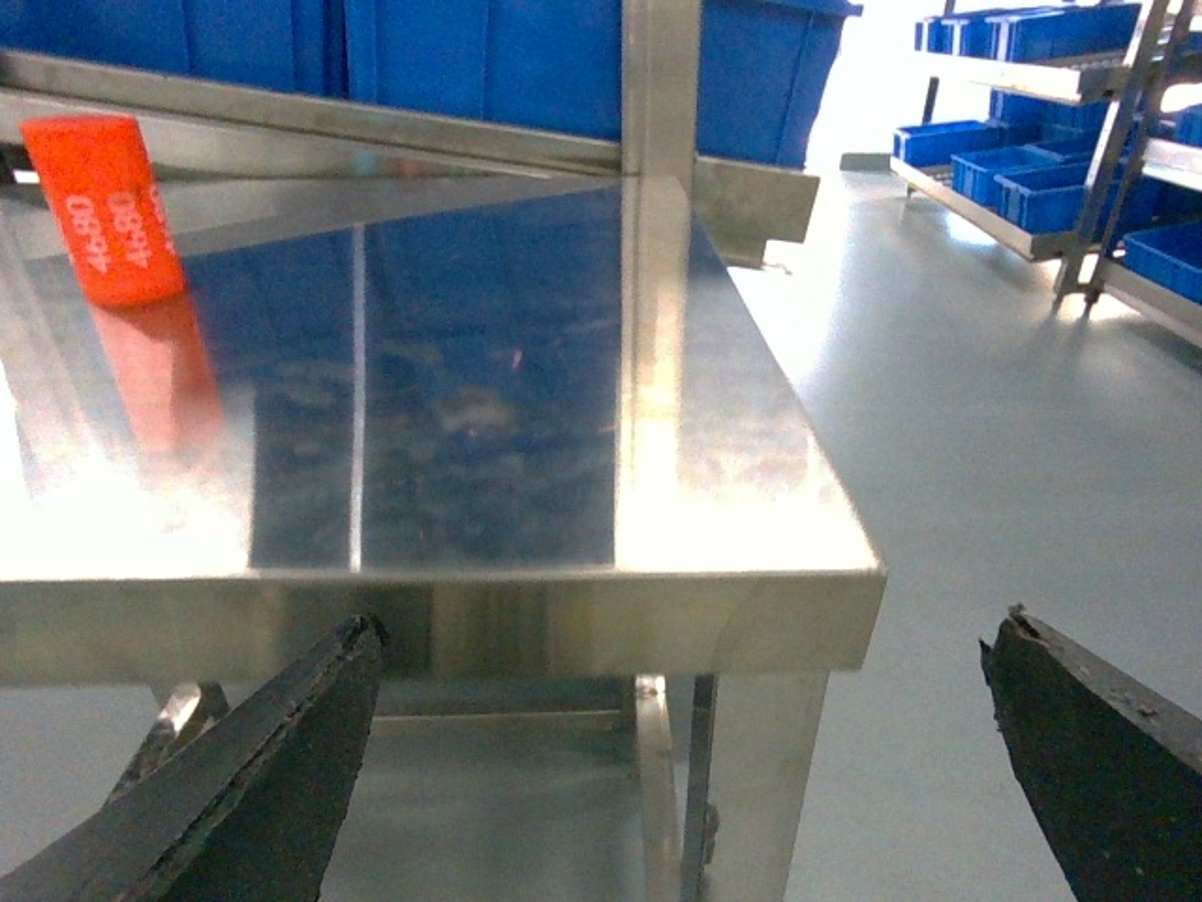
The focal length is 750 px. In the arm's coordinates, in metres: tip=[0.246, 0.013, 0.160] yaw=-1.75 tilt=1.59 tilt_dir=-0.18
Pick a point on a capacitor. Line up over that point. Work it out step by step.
Capacitor: at (109, 183)
Going straight down, the gripper lands at: (662, 875)
Offset right in the image ≈ -0.247 m
Offset up in the image ≈ 0.291 m
Image right, in the arm's axes = (cos(yaw), sin(yaw)) = (cos(-1.75), sin(-1.75)) = (-0.178, -0.984)
Image up, in the arm's axes = (-sin(yaw), cos(yaw)) = (0.984, -0.178)
Move = offset right * image right + offset up * image up = -0.247 * (-0.178, -0.984) + 0.291 * (0.984, -0.178) = (0.330, 0.191) m
Target = tip + move = (0.246, 0.013) + (0.330, 0.191) = (0.576, 0.204) m
Distance to move = sqrt(0.330^2 + 0.191^2) = 0.381 m
Lined up before the move (within 0.02 m)? 0.381 >= 0.02, so no
